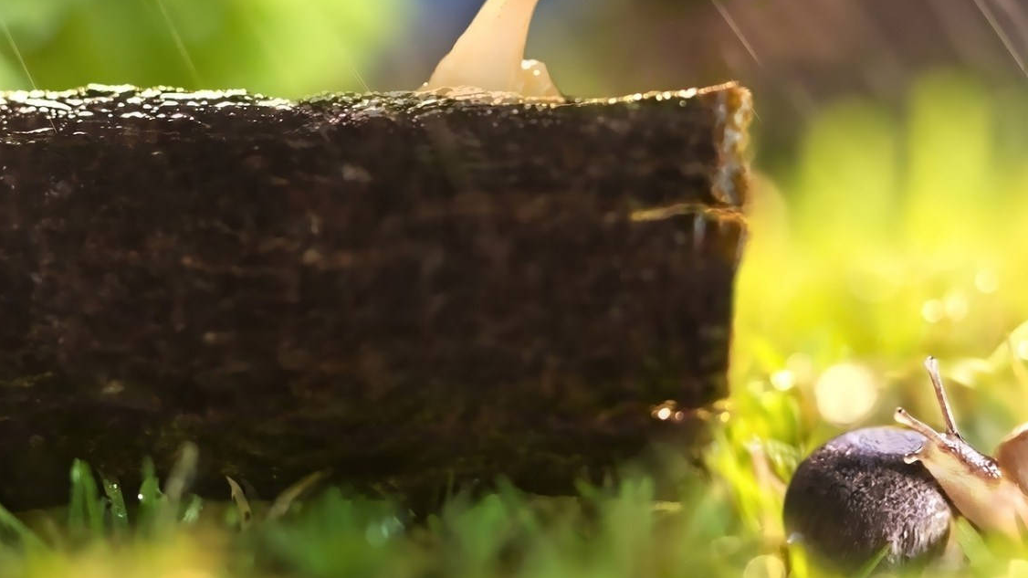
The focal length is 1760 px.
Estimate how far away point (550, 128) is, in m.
0.157
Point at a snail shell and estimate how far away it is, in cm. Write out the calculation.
Position in the image: (867, 500)
Edges: (785, 500), (948, 500)
Span in pixels = 948 − 785 = 163 px
True span ≈ 1.4 cm
Distance = focal length × true span ÷ span in pixels = 1760 × 1.4 ÷ 163 = 15.1 cm
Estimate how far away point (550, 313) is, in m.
0.157
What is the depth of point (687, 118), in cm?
15.7
